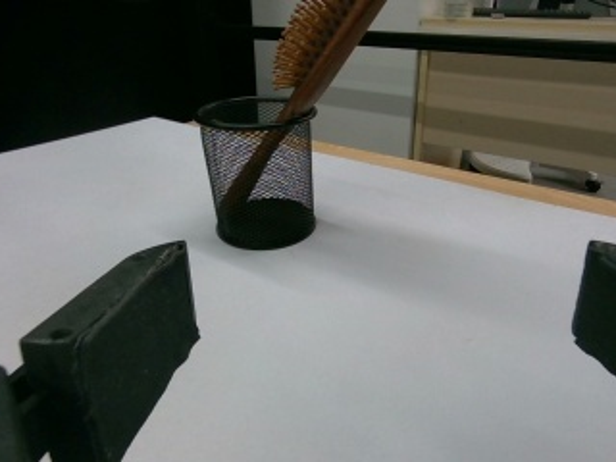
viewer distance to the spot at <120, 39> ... 1423 millimeters
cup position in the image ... <264, 174>
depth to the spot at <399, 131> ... 1523 millimeters
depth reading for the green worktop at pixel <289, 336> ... not in frame
